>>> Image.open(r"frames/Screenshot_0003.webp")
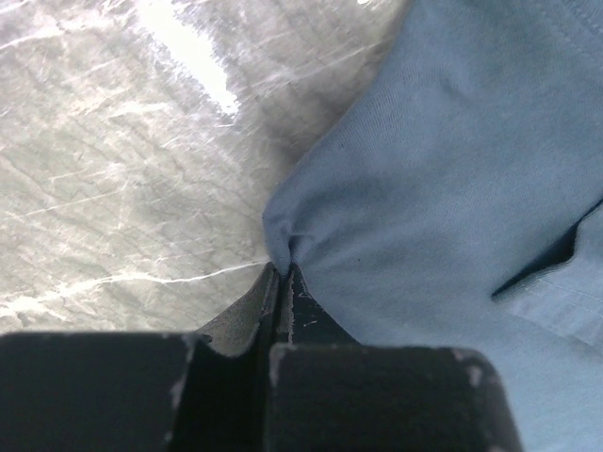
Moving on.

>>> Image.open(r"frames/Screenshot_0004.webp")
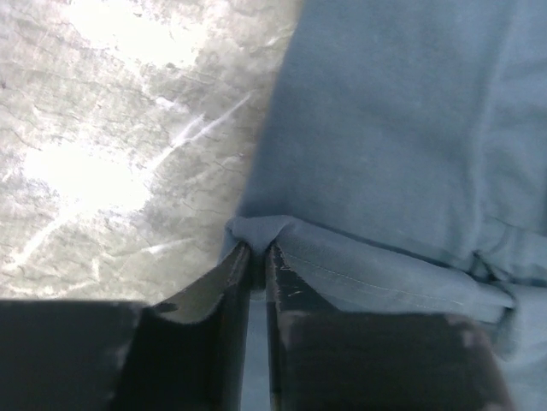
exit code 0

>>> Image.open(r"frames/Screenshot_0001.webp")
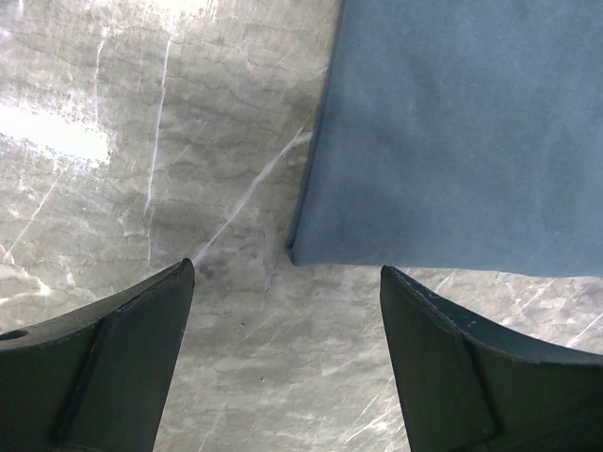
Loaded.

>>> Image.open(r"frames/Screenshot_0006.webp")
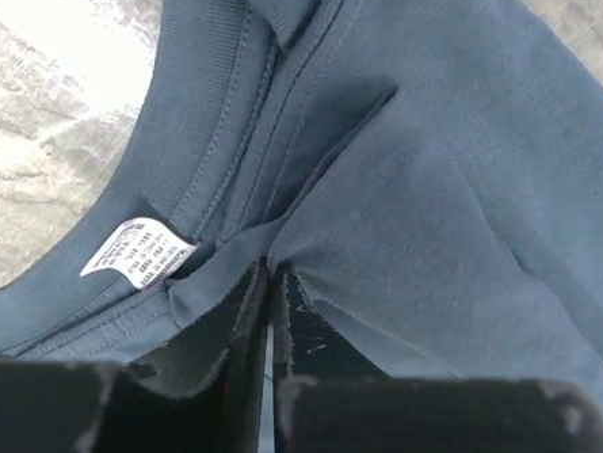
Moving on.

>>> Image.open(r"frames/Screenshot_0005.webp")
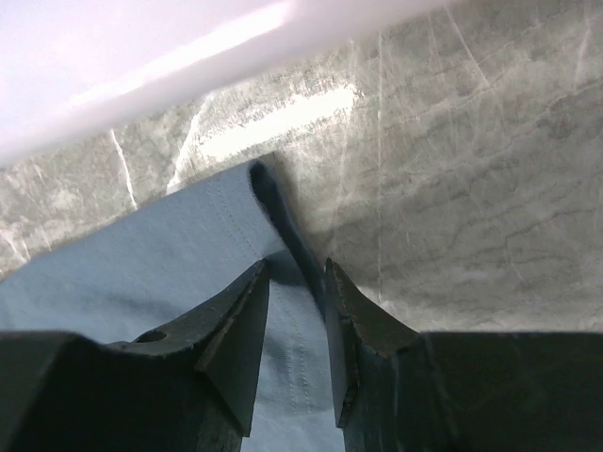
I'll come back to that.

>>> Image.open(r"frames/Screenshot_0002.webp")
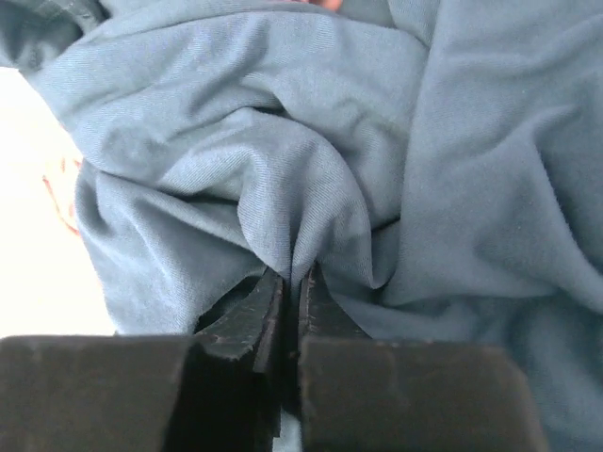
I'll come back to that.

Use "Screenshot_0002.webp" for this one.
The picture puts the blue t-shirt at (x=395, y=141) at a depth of 5.1 in.
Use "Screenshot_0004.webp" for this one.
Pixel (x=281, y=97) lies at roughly 5.7 in from the camera.
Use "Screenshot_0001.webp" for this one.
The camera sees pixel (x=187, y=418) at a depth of 8.5 in.
